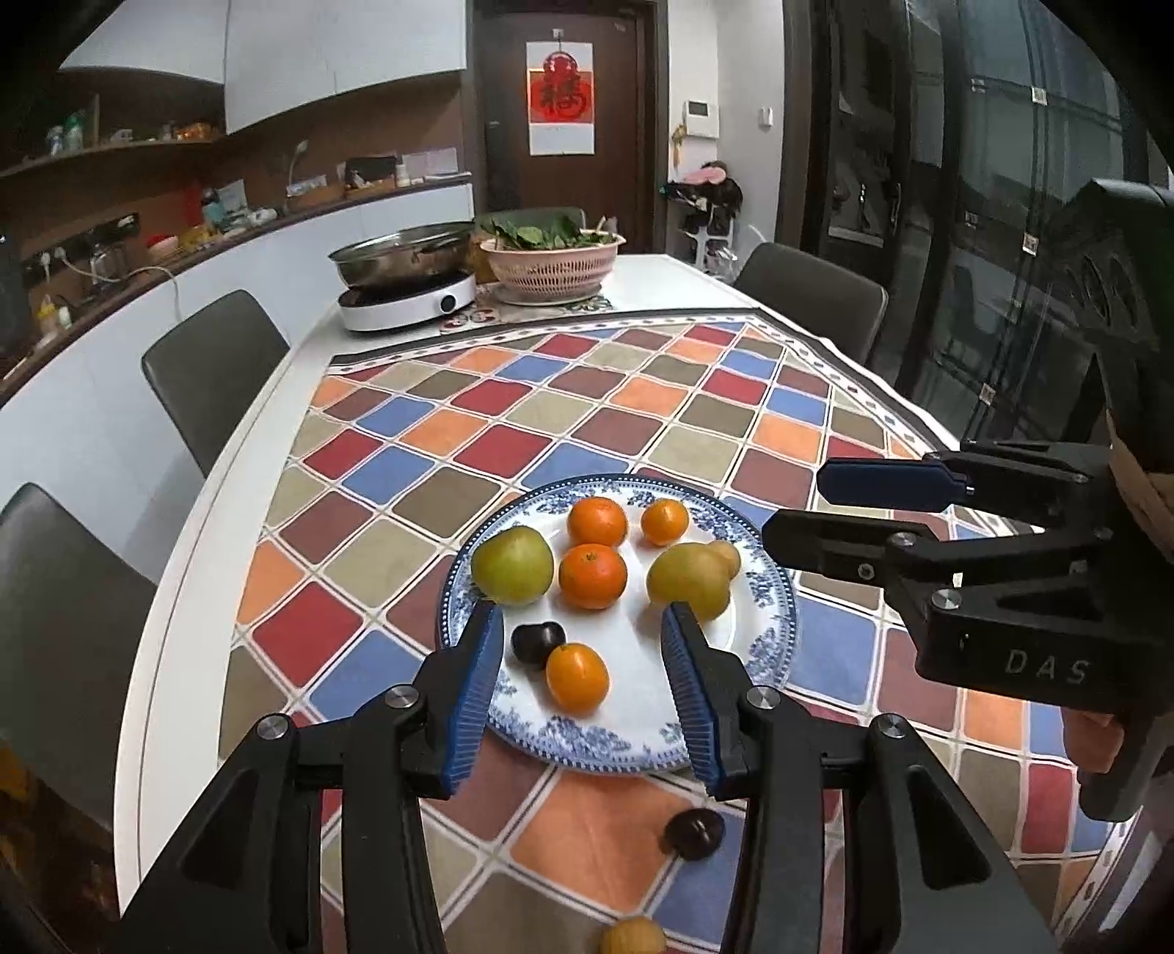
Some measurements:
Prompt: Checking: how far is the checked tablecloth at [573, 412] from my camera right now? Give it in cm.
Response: 44.4

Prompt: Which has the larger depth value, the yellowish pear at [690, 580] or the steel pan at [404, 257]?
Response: steel pan

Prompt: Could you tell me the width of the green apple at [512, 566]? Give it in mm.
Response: 48

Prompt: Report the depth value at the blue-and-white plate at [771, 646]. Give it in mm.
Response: 233

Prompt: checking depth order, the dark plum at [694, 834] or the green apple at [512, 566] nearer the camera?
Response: dark plum

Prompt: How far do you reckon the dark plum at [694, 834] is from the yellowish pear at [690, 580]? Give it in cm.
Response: 13.1

